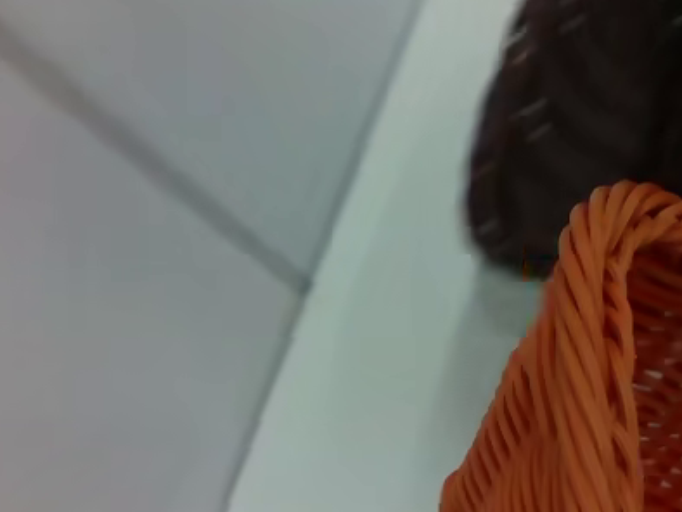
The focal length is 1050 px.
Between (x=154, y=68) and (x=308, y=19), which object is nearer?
(x=154, y=68)

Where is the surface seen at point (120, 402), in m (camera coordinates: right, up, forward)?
(-0.102, -0.067, 0.481)

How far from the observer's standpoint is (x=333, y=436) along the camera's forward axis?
0.53 metres

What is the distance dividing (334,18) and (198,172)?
13.2 cm

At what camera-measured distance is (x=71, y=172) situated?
44.9cm

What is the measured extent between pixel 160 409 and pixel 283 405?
0.248ft

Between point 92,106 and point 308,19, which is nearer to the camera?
point 92,106

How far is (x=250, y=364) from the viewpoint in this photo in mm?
554

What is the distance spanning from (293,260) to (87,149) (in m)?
0.15

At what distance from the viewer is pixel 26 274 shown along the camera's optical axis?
1.426 feet

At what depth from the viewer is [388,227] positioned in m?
0.56

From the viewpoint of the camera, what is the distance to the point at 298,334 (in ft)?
1.86

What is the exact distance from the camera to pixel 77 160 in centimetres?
45.1

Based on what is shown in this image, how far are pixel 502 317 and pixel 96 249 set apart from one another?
0.620ft

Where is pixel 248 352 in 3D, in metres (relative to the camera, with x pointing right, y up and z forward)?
(-0.049, -0.051, 0.552)

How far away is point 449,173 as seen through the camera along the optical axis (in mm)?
555

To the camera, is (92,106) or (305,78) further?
(305,78)

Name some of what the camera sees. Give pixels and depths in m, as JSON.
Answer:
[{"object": "brown basket", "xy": [681, 68], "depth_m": 0.505}]
